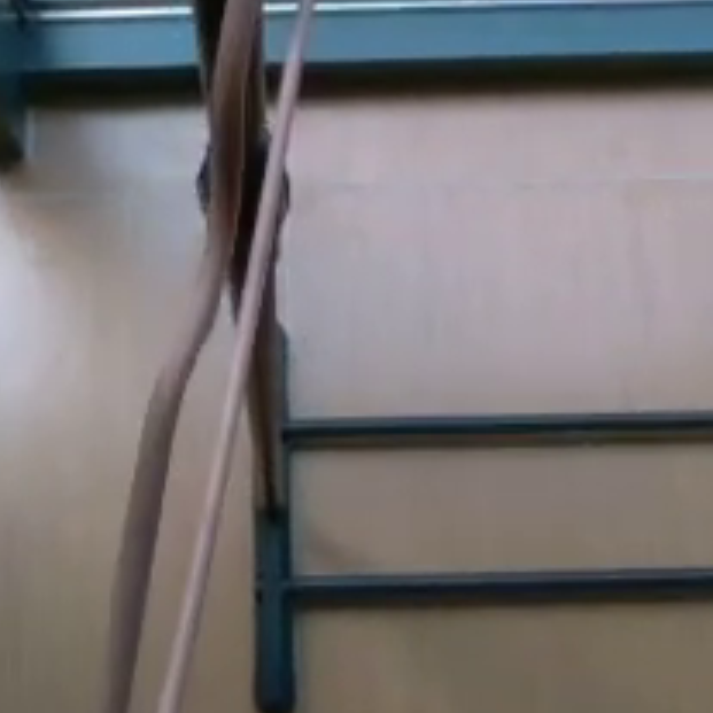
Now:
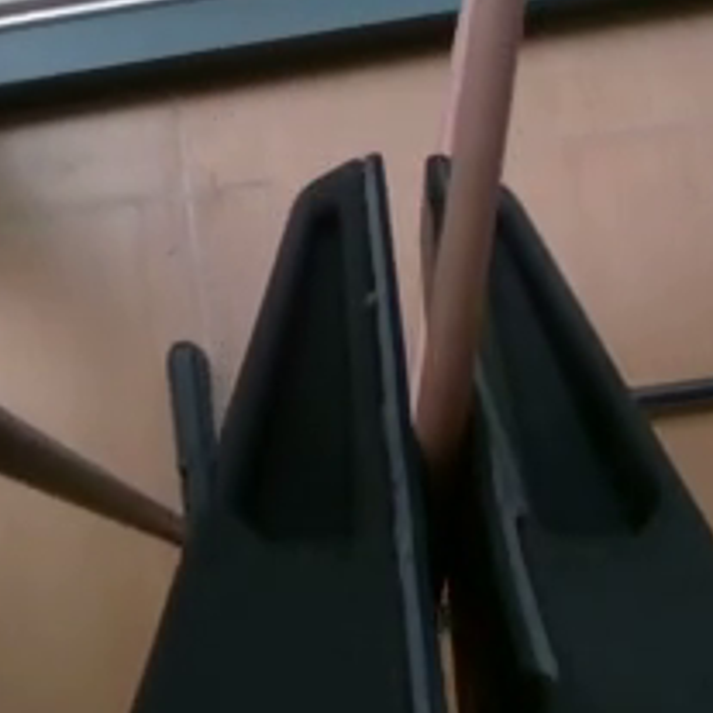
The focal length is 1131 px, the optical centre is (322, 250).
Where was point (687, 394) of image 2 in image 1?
out of view
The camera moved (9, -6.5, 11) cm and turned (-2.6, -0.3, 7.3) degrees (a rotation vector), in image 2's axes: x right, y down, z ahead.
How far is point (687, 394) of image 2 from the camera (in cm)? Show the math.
Match in image 1: out of view, so can't triangulate
Estimated depth ≈ 110.0 cm
